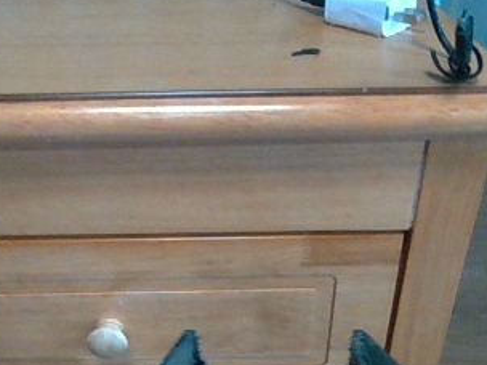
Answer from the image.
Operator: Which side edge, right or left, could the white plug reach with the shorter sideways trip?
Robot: Right
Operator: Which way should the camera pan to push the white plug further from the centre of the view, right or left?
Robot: Left
